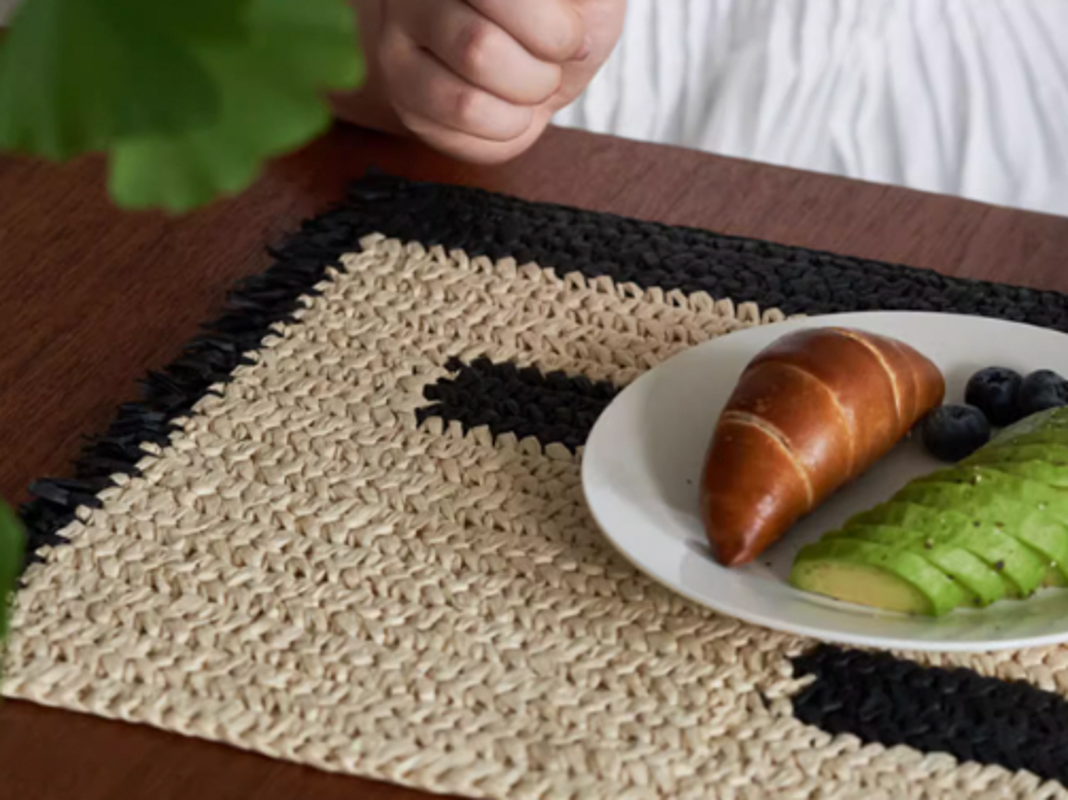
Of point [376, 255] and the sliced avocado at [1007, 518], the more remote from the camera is point [376, 255].
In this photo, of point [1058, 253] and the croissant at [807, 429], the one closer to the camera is the croissant at [807, 429].
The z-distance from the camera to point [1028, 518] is 0.770 m.
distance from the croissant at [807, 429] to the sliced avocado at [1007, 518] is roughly 0.061 m
